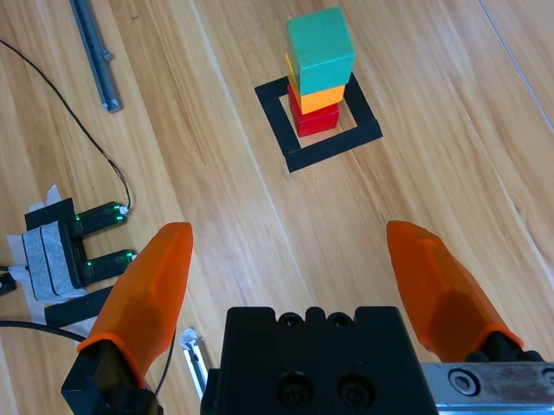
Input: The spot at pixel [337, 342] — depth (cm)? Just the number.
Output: 7.6
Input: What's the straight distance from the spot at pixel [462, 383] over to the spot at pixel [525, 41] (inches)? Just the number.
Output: 16.1
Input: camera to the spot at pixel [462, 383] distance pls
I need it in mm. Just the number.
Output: 76
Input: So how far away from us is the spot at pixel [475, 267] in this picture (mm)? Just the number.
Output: 322
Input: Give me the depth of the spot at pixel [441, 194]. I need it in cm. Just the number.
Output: 33.4
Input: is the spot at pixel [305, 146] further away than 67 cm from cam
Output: no
